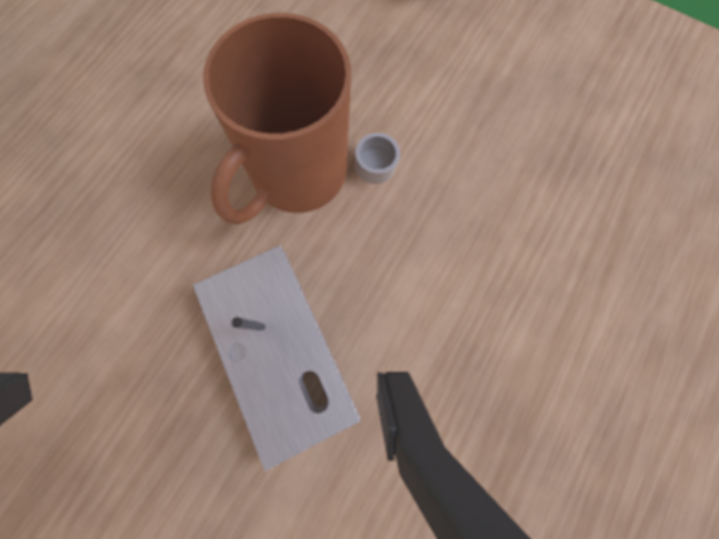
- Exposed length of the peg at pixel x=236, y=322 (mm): 64 millimetres
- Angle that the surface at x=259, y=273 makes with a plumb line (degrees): 90°
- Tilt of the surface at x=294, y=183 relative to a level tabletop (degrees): 90°
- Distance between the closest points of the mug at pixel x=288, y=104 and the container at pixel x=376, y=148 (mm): 7 millimetres
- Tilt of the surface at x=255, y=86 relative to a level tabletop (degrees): 90°
